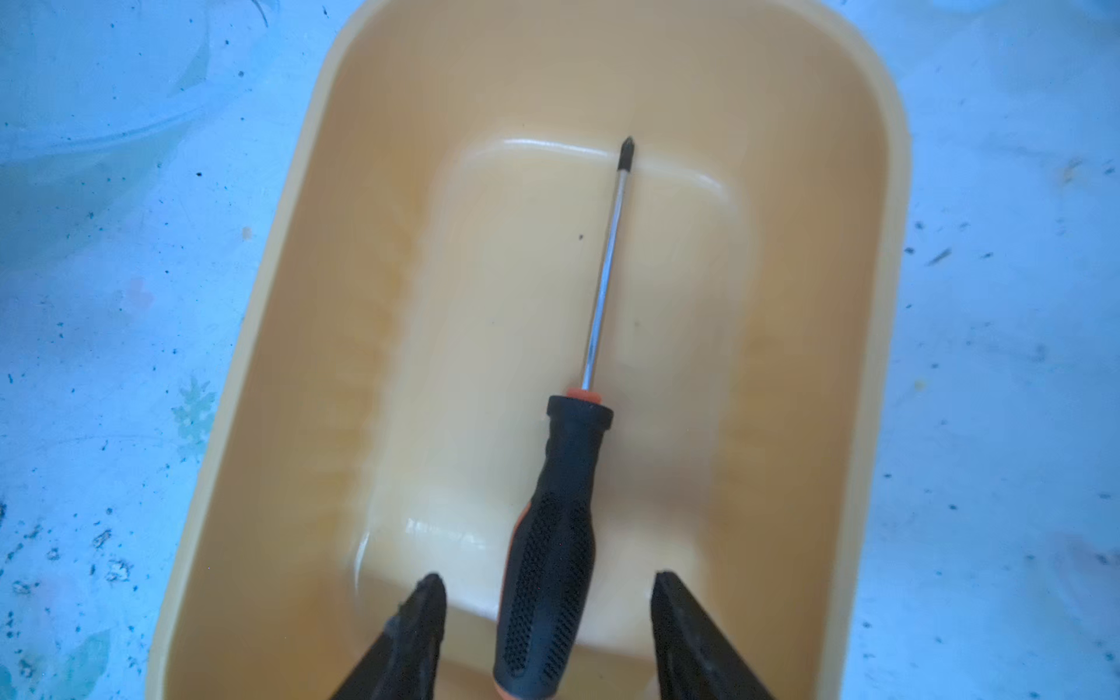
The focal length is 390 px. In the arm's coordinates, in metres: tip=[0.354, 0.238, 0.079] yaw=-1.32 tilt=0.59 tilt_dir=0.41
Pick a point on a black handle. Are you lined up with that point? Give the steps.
Black handle: pixel (550, 564)
Where the gripper would land: (558, 539)
Gap right in the image ≈ -0.003 m
Gap up in the image ≈ -0.008 m
Image right, in the arm's axes = (cos(yaw), sin(yaw)) = (cos(-1.32), sin(-1.32)) = (0.248, -0.969)
Image up, in the arm's axes = (-sin(yaw), cos(yaw)) = (0.969, 0.248)
Move = gap right * image right + gap up * image up = -0.003 * (0.248, -0.969) + (-0.008) * (0.969, 0.248) = (-0.008, 0.001) m
Goal = tip + move = (0.354, 0.238) + (-0.008, 0.001) = (0.346, 0.239) m
Length of the move = sqrt((-0.008)^2 + 0.001^2) = 0.008 m
Lined up (within 0.02 m)? 0.008 < 0.02, so yes
